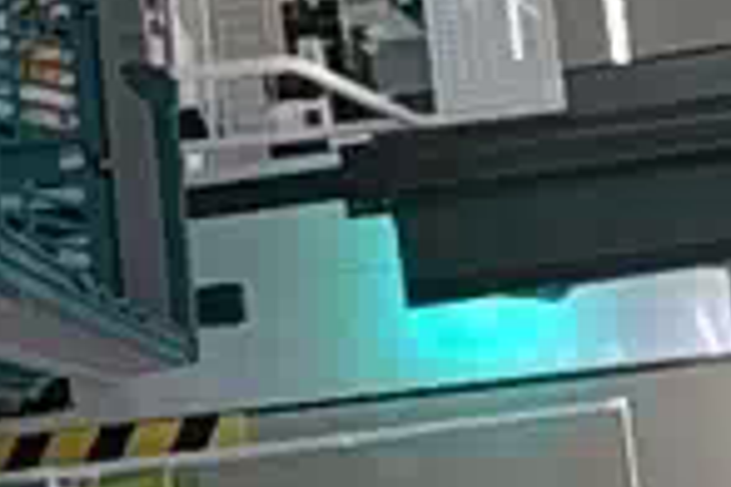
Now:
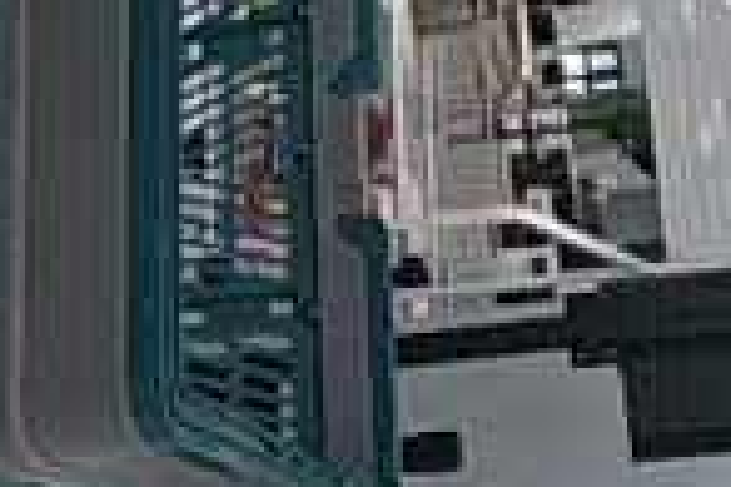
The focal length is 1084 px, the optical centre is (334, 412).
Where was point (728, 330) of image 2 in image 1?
[492, 178]
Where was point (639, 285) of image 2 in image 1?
[409, 136]
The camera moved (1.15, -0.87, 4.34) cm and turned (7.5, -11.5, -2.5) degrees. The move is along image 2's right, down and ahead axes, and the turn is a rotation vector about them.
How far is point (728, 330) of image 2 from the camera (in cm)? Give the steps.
In image 1: (492, 178)
Lens distortion: small
Corrected for the turn = (492, 178) rotated by (-7.5, 11.5, 2.5) degrees = (726, 328)
Parallax in x = 726 - 728 = -2 px, too small to triangulate
Estimated depth ≈ 151.9 cm
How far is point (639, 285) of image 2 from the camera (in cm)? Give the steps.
In image 1: (409, 136)
Lens distortion: small
Corrected for the turn = (409, 136) rotated by (-7.5, 11.5, 2.5) degrees = (639, 285)
Parallax in x = 639 - 639 = 0 px, too small to triangulate
Estimated depth ≈ 157.3 cm
